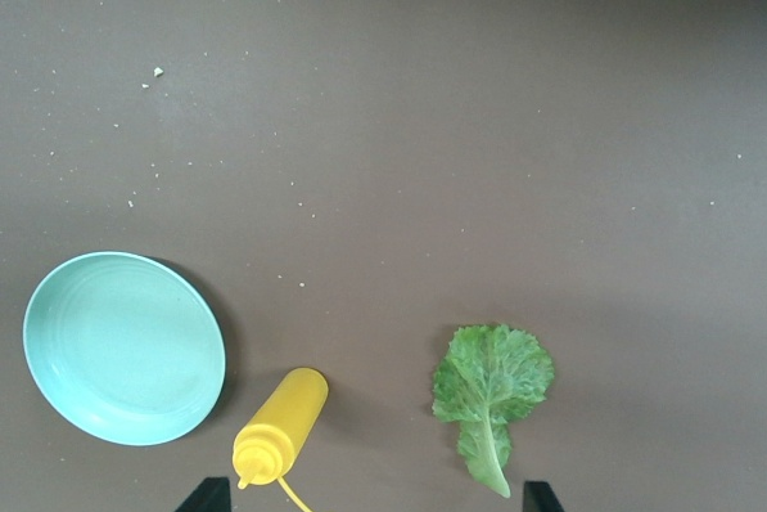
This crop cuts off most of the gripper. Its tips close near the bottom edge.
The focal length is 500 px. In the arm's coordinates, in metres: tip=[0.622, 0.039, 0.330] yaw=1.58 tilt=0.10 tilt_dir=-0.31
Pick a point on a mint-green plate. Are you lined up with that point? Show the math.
Mint-green plate: pixel (123, 347)
Going straight down, the gripper lands at: (409, 303)
Offset right in the picture ≈ -0.290 m
Offset up in the picture ≈ -0.044 m
Picture right, in the arm's axes = (cos(yaw), sin(yaw)) = (cos(1.58), sin(1.58)) = (-0.009, 1.000)
Picture up, in the arm's axes = (-sin(yaw), cos(yaw)) = (-1.000, -0.009)
Move = offset right * picture right + offset up * picture up = -0.290 * (-0.009, 1.000) + (-0.044) * (-1.000, -0.009) = (0.047, -0.290) m
New position = tip + move = (0.622, 0.039) + (0.047, -0.290) = (0.669, -0.251) m
Length of the move = sqrt(0.047^2 + (-0.290)^2) = 0.294 m
Lined up (within 0.02 m)? 0.294 >= 0.02, so no
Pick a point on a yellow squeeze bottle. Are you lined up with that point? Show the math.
Yellow squeeze bottle: pixel (270, 443)
Going straight down, the gripper lands at: (409, 303)
Offset right in the picture ≈ -0.096 m
Offset up in the picture ≈ -0.072 m
Picture right, in the arm's axes = (cos(yaw), sin(yaw)) = (cos(1.58), sin(1.58)) = (-0.009, 1.000)
Picture up, in the arm's axes = (-sin(yaw), cos(yaw)) = (-1.000, -0.009)
Move = offset right * picture right + offset up * picture up = -0.096 * (-0.009, 1.000) + (-0.072) * (-1.000, -0.009) = (0.073, -0.095) m
New position = tip + move = (0.622, 0.039) + (0.073, -0.095) = (0.695, -0.056) m
Length of the move = sqrt(0.073^2 + (-0.095)^2) = 0.120 m
Lined up (within 0.02 m)? 0.120 >= 0.02, so no
